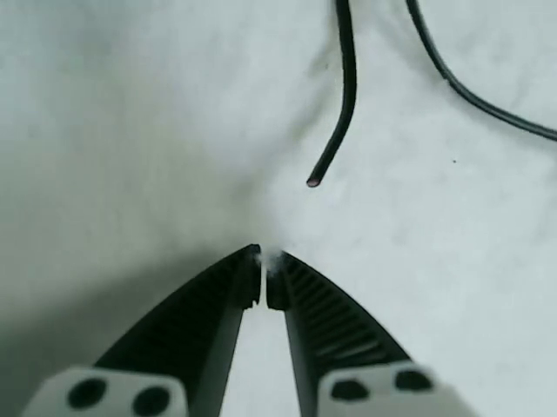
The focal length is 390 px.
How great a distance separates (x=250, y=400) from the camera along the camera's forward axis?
131 mm

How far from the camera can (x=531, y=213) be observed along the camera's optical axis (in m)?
0.16

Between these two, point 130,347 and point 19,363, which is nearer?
point 130,347

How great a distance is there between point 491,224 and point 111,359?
0.14 metres

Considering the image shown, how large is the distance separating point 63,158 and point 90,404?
0.08 meters

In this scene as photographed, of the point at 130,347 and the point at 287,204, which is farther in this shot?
the point at 287,204

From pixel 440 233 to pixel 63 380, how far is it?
0.415ft

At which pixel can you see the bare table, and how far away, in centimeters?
(122, 130), 12.6 centimeters

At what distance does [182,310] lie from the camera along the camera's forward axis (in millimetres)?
102

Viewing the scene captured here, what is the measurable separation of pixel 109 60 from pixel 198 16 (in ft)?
0.11

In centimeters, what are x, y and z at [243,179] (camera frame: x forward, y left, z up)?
(13.3, 1.5, 1.0)

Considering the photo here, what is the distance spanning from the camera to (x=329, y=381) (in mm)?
78

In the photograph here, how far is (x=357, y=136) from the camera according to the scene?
14.2 centimetres

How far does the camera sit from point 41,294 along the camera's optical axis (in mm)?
119

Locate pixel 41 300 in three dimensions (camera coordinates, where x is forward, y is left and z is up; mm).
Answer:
(119, 74, -28)

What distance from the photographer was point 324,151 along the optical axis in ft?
0.46

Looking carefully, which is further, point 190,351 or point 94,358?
point 94,358

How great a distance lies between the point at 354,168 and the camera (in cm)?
14.2
